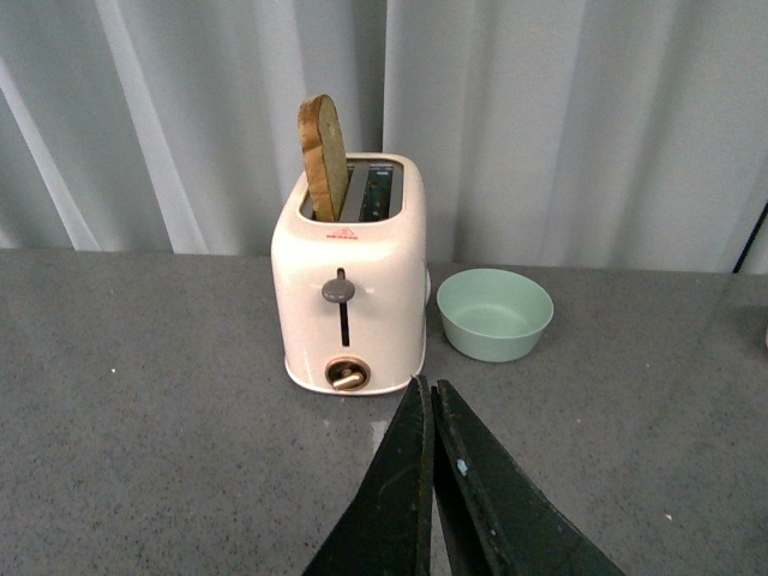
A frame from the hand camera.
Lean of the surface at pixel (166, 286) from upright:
90 deg
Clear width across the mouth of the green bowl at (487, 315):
11.9 cm
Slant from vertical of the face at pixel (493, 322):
83 deg
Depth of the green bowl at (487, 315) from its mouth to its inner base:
4.5 cm
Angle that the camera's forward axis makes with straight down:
58 deg
